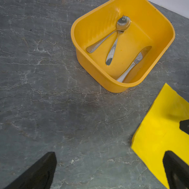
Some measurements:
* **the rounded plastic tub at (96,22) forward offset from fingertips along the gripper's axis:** 0.23 m
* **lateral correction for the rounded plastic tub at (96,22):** left
